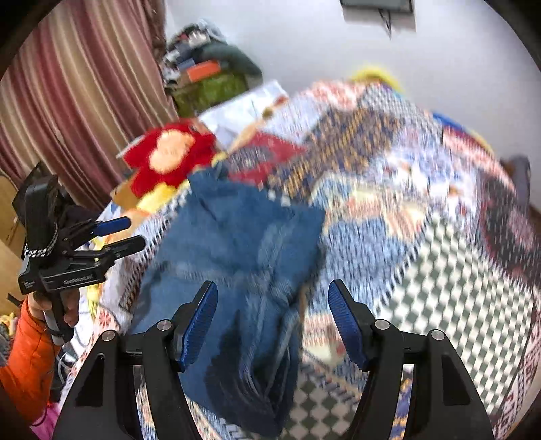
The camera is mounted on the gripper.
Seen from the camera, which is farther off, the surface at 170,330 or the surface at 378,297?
The surface at 378,297 is more distant.
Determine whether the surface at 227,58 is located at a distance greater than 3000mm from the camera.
no
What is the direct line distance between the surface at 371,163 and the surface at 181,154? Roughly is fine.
Best guess: 475mm.
